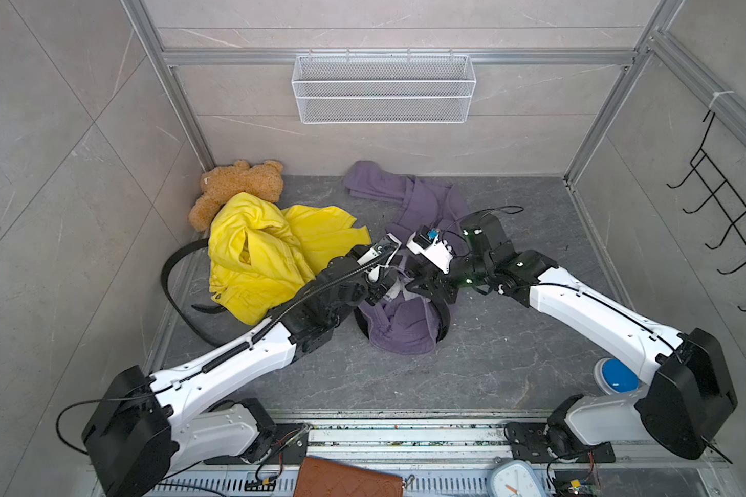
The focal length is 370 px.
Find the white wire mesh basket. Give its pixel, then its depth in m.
(336, 96), 0.951 m
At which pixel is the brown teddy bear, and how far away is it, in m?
(266, 180), 1.088 m
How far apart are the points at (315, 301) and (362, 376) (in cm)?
33.9
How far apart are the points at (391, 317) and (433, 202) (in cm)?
39.7
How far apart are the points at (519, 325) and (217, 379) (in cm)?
71.5
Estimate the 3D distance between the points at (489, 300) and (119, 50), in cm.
105.0
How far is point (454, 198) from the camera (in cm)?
114.9
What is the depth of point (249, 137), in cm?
114.2
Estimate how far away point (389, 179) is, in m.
1.203
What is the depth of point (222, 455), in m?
0.601
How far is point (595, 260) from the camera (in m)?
1.067
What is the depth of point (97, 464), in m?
0.425
